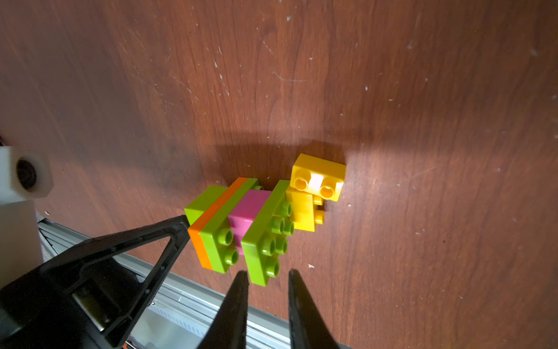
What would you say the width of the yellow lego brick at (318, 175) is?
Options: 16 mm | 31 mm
31 mm
